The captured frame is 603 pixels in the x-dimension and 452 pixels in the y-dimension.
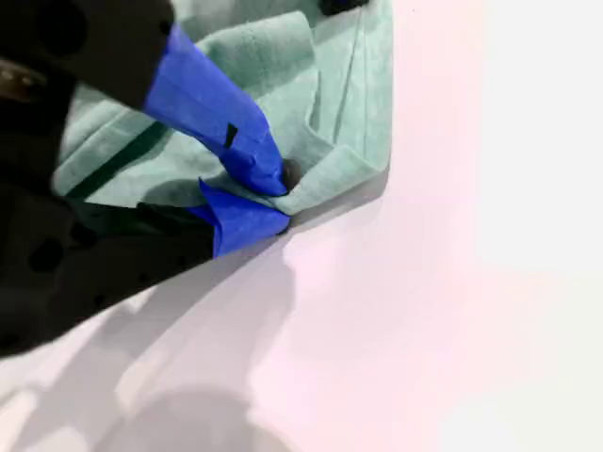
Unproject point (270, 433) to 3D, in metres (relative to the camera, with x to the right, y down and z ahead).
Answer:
(-0.015, 0.071, 0.123)

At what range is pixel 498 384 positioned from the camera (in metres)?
0.111

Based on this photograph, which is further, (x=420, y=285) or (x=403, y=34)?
(x=403, y=34)

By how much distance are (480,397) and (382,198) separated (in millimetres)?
73

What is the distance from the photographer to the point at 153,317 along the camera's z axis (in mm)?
154

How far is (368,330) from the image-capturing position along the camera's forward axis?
126 millimetres

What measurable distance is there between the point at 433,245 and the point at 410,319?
0.027 metres

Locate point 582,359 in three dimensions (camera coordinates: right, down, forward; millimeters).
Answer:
(67, 40, 108)

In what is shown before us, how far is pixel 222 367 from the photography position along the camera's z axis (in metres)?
0.136

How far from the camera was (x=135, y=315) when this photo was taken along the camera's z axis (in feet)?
0.513

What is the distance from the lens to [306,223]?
0.151m

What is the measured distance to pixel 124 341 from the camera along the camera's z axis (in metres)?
0.154

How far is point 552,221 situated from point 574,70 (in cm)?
6.2

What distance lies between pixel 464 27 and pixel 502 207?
8.8 centimetres

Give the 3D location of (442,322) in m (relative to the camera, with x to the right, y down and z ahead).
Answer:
(0.035, 0.034, 0.121)

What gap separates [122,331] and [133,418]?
0.033 metres

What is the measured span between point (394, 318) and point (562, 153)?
0.259ft

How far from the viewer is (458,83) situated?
15.5 centimetres

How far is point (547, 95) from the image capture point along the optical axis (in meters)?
0.142

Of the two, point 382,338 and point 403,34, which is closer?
point 382,338
